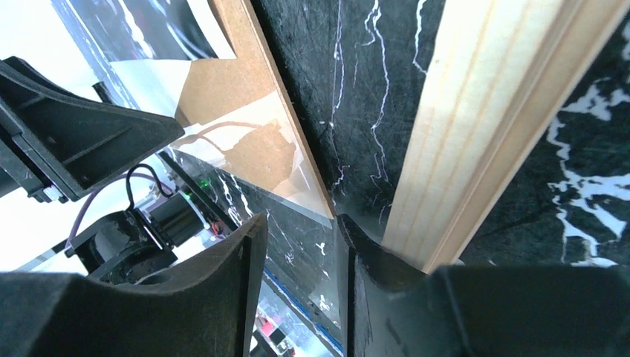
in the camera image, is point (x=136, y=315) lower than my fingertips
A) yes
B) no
A
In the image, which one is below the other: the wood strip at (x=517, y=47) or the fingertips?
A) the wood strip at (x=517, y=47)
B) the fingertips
B
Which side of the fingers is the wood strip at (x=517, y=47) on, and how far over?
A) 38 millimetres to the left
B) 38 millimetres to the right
B
